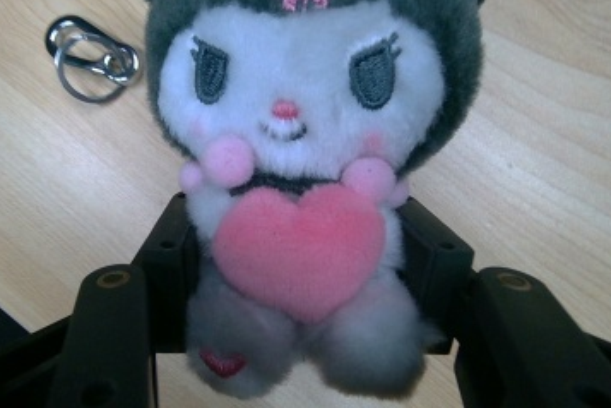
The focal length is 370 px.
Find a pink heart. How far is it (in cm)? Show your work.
Position in the image: (296, 249)
Edge pixels: (232, 209), (368, 277)
Size in the image = sqrt((368 - 232)**2 + (277 - 209)**2) = 152 px
Physical size ~ 3.1 cm
Distance from the camera = focal length * physical size / size in the image = 370 * 3.1 / 152 = 7.5 cm
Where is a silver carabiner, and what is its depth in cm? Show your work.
Position in the image: (117, 66)
Edge pixels: (71, 92), (104, 33)
Size in the image = sqrt((104 - 71)**2 + (92 - 33)**2) = 68 px
Physical size ~ 3.2 cm
Distance from the camera = focal length * physical size / size in the image = 370 * 3.2 / 68 = 17.4 cm
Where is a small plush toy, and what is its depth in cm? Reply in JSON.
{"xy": [314, 88], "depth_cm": 7.3}
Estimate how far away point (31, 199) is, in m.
0.18
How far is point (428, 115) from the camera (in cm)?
7.6
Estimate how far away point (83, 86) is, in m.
0.18
